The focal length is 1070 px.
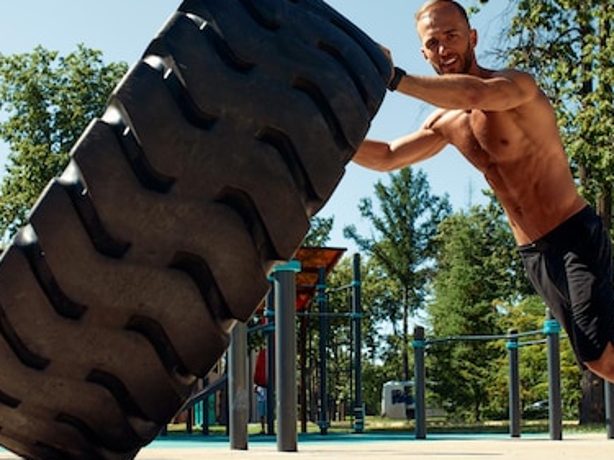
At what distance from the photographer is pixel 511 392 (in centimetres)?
1147

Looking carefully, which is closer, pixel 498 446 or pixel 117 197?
pixel 117 197

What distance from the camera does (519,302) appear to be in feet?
120

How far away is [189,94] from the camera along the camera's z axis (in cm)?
263

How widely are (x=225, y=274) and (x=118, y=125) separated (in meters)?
0.45

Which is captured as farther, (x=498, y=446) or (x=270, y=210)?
(x=498, y=446)

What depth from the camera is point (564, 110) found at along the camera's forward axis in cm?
2070

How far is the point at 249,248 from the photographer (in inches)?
107

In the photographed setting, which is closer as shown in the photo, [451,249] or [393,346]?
[451,249]

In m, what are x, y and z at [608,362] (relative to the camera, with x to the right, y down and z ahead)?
(1.12, 0.49, 3.97)

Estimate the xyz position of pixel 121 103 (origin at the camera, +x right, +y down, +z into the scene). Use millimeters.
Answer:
(-450, -307, 2613)

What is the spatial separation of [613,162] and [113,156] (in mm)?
18663

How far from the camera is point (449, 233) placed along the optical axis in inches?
1602

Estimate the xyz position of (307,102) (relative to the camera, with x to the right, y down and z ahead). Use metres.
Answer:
(0.00, -0.33, 2.74)

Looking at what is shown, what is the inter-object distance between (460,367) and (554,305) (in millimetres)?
32579

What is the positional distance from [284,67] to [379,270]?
42663 millimetres

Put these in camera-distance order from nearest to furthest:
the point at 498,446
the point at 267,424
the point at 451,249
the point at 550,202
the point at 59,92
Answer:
the point at 550,202 < the point at 498,446 < the point at 267,424 < the point at 59,92 < the point at 451,249

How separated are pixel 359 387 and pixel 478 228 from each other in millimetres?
23245

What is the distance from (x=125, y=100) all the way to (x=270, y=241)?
0.50 meters

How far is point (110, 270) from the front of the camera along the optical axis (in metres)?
2.60

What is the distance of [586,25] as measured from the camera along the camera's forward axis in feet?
70.2

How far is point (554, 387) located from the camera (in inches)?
386

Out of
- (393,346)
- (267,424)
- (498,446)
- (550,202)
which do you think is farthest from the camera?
(393,346)
